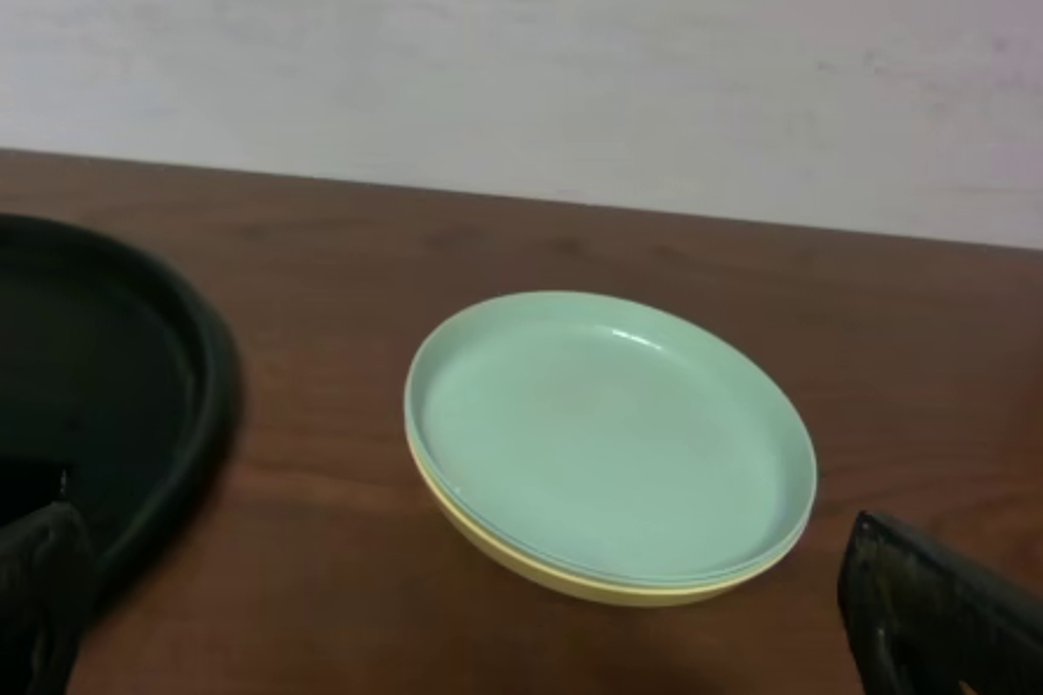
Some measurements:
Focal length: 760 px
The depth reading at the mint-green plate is 14.5 inches.
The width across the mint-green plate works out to 7.2 inches.
